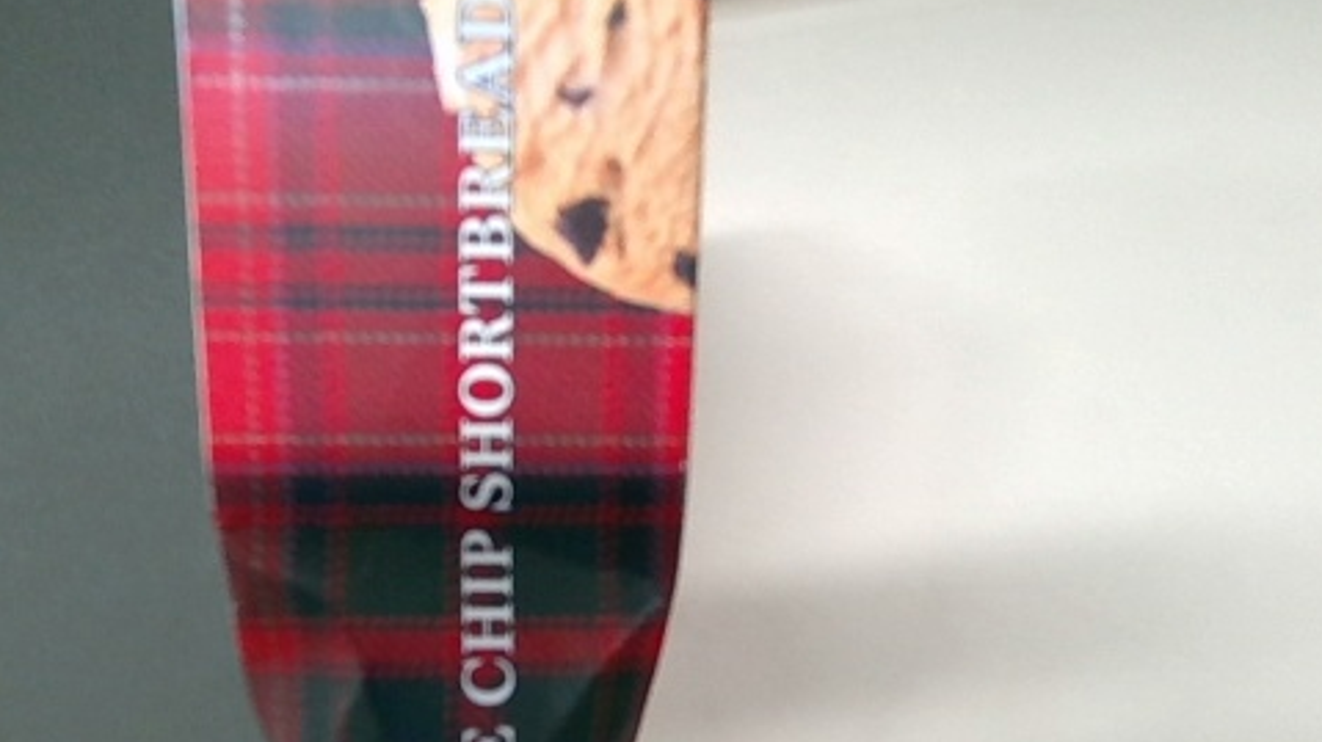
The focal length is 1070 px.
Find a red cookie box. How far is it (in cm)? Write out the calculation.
Location: (442, 486)
Endpoints: (216, 513), (683, 513)
Apparent span = 683 - 216 = 467 px
Real span ≈ 3.4 cm
Depth = focal length * real span / apparent span = 1070 * 3.4 / 467 = 7.8 cm
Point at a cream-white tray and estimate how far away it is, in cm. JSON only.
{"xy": [1061, 544], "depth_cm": 21.2}
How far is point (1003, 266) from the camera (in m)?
0.213
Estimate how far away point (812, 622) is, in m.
0.219
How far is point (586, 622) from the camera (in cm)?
8.1
